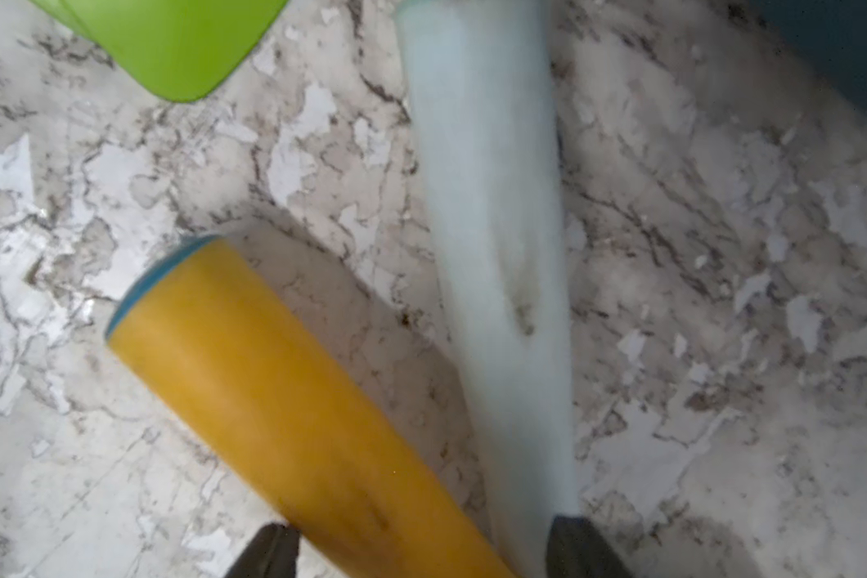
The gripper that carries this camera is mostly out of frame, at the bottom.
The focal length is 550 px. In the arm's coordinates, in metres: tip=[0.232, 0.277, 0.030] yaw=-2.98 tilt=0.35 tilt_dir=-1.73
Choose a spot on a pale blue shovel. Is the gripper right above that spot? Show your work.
Pale blue shovel: at (487, 164)
Where the gripper would land: (413, 559)
Error right in the image ≈ 0.012 m
Error up in the image ≈ 0.064 m
Image right, in the arm's axes = (cos(yaw), sin(yaw)) = (cos(-2.98), sin(-2.98)) = (-0.987, -0.161)
Image up, in the arm's axes = (-sin(yaw), cos(yaw)) = (0.161, -0.987)
Move = error right × image right + error up × image up = 0.012 × (-0.987, -0.161) + 0.064 × (0.161, -0.987) = (-0.002, -0.065) m
Target = tip + move = (0.232, 0.277) + (-0.002, -0.065) = (0.230, 0.212) m
Length of the move = √((-0.002)² + (-0.065)²) = 0.065 m
Lined up (within 0.02 m)? 0.065 ≥ 0.02, so no
